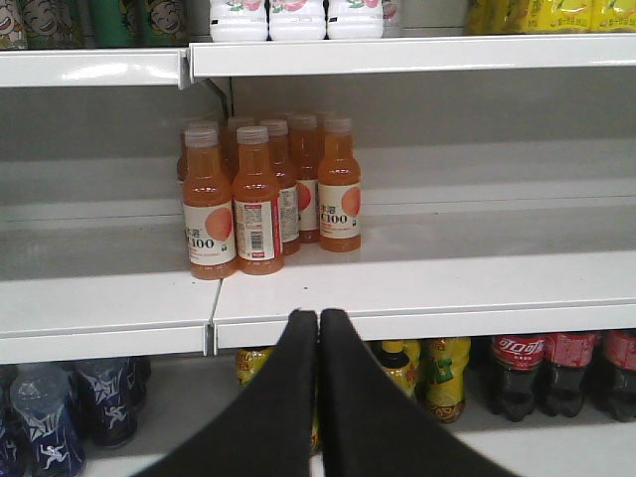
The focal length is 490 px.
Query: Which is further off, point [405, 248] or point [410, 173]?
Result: Between point [405, 248] and point [410, 173], the one lying at greater depth is point [410, 173].
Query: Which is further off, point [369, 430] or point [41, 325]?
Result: Between point [369, 430] and point [41, 325], the one lying at greater depth is point [41, 325].
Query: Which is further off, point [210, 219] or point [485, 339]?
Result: Between point [210, 219] and point [485, 339], the one lying at greater depth is point [485, 339].
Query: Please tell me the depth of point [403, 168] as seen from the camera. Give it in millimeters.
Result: The camera sees point [403, 168] at a depth of 879 millimetres.
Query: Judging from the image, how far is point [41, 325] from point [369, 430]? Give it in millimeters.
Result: The segment joining point [41, 325] and point [369, 430] has a length of 597 millimetres.
